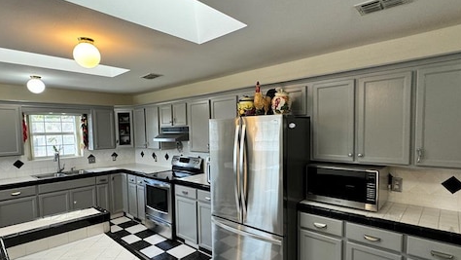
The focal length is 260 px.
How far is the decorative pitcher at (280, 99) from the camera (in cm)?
245.7
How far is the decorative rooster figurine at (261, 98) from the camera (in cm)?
259.0
